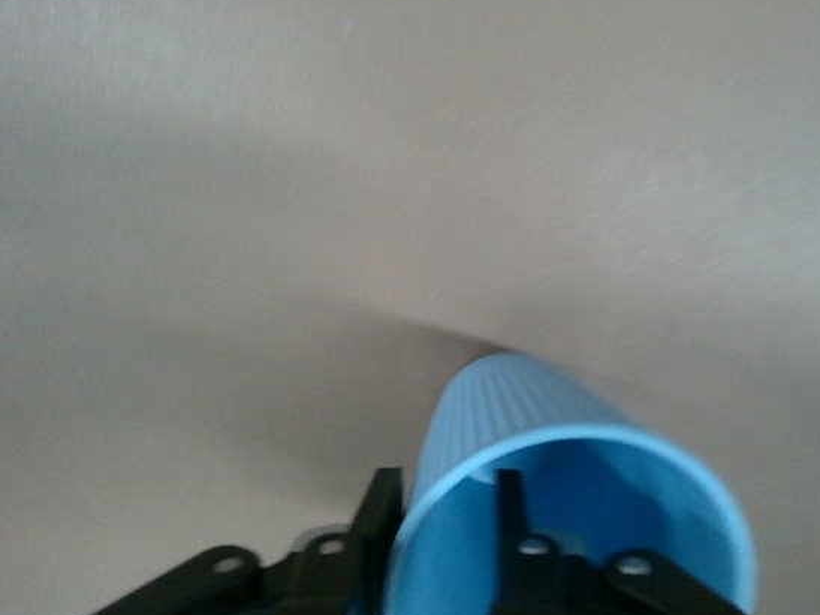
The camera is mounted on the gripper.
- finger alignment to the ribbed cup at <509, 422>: right by 16 mm, up by 40 mm
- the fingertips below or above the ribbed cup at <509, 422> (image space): below
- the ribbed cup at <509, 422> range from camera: 129 mm
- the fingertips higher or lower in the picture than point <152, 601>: higher
